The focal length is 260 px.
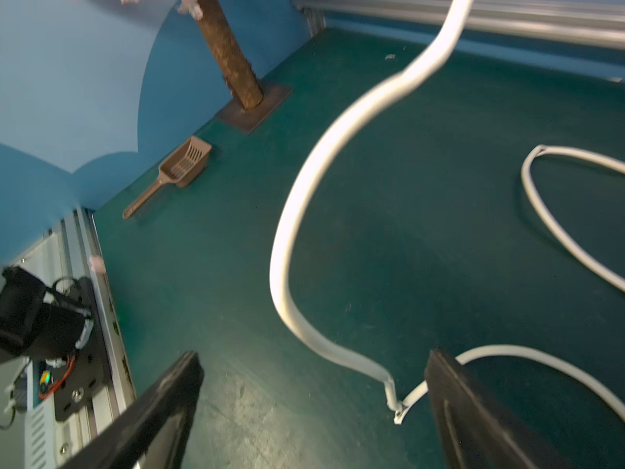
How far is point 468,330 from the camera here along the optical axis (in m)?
0.27

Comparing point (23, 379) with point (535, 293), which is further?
point (23, 379)

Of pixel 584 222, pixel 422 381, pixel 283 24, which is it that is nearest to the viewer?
pixel 422 381

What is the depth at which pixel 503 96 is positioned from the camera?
407mm

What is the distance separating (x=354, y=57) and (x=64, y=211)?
74.2 centimetres

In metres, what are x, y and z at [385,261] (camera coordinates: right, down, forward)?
(0.091, 0.030, 0.329)

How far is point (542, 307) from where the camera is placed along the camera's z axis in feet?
0.86

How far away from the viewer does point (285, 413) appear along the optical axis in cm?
27.9

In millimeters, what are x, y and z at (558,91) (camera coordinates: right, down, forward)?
(361, -196, 383)

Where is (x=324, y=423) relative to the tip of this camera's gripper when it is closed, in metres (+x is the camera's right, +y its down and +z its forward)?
(0.013, 0.125, 0.168)

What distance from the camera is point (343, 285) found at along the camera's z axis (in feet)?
1.08

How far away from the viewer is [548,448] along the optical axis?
0.06 meters

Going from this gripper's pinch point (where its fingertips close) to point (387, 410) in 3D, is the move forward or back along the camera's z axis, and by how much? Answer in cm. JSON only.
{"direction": "forward", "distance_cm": 15.9}

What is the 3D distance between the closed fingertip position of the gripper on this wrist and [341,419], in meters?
0.21

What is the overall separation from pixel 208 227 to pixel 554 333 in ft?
1.51

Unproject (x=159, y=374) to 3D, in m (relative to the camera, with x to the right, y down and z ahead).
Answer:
(-0.197, 0.167, 0.341)

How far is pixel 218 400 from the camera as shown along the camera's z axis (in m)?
0.30

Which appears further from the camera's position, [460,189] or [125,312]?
[125,312]

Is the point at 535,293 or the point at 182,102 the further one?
the point at 182,102

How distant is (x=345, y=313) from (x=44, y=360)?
0.45m

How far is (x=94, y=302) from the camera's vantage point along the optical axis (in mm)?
429

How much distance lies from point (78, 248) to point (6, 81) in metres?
0.29

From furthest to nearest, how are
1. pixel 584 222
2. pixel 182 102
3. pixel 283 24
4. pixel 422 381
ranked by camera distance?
pixel 283 24, pixel 182 102, pixel 584 222, pixel 422 381

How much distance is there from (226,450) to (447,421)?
0.28m

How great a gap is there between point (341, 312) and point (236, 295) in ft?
0.49

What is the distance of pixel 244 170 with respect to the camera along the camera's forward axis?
19.49 inches

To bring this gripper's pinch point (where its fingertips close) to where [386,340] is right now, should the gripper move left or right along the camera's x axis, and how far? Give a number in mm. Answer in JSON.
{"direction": "right", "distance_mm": 79}
